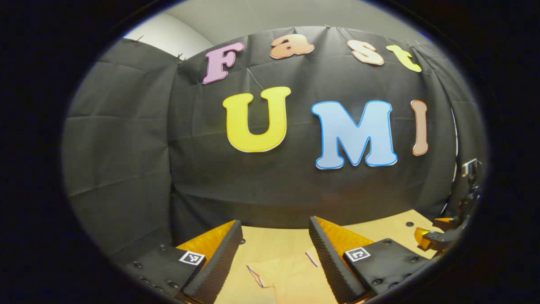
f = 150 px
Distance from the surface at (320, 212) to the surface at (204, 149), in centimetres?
73.8
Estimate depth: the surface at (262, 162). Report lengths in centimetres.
68.3
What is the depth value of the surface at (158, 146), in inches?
31.1
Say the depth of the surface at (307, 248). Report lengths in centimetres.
47.4
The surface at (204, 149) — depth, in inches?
30.4
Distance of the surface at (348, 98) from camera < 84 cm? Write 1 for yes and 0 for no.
1
